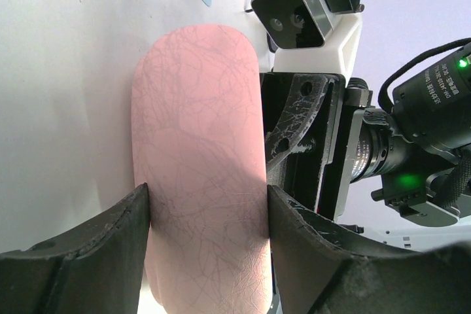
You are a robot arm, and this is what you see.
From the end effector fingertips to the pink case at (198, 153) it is 2.8 cm.
